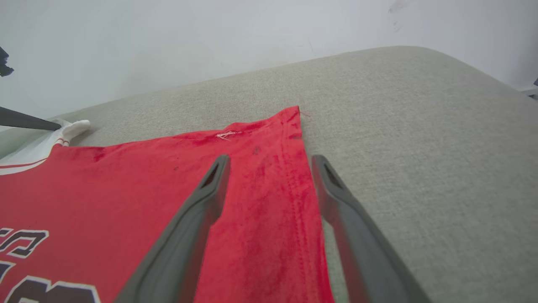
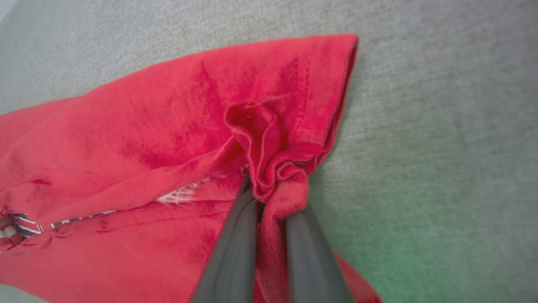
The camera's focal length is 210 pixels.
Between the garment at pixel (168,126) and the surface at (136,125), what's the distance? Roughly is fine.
2 centimeters

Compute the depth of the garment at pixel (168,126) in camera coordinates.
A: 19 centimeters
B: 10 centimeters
B

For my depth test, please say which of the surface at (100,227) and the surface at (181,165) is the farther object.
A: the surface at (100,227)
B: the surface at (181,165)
A

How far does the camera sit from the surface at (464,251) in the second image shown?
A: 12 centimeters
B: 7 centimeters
B

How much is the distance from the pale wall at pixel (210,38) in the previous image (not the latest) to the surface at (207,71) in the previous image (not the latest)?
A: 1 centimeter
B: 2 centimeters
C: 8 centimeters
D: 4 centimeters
C

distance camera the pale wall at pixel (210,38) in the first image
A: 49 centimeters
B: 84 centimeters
A

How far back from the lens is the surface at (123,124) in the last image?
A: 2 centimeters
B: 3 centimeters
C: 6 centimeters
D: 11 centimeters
D

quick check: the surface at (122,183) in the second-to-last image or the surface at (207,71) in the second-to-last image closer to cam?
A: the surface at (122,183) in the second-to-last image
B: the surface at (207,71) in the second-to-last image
A

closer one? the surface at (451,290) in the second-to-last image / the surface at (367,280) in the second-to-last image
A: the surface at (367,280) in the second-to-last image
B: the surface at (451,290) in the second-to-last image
A

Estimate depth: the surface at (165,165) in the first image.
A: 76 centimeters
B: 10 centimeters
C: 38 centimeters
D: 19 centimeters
D

